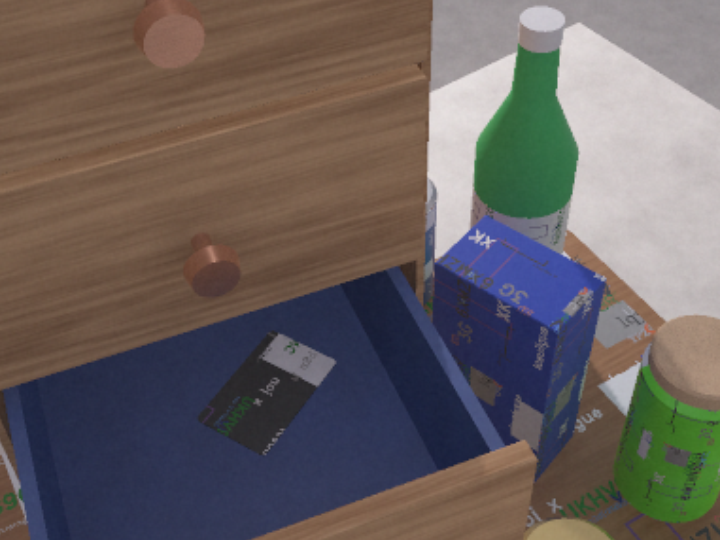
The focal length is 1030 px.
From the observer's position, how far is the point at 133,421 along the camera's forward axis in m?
0.668

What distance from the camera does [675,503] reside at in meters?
0.747

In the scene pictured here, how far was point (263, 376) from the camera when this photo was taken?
68.9 centimetres

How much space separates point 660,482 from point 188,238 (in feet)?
1.342

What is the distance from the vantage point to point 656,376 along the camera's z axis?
68.2 centimetres

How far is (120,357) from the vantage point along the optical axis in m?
0.703

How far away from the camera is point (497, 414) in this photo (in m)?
0.761

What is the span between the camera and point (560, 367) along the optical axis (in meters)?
0.699

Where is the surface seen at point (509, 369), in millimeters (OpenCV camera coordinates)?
(102, 67, 717)

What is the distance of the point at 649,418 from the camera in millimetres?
704

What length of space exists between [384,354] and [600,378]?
0.841ft

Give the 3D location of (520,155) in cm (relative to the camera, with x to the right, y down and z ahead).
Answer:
(11.5, -8.2, 74.2)
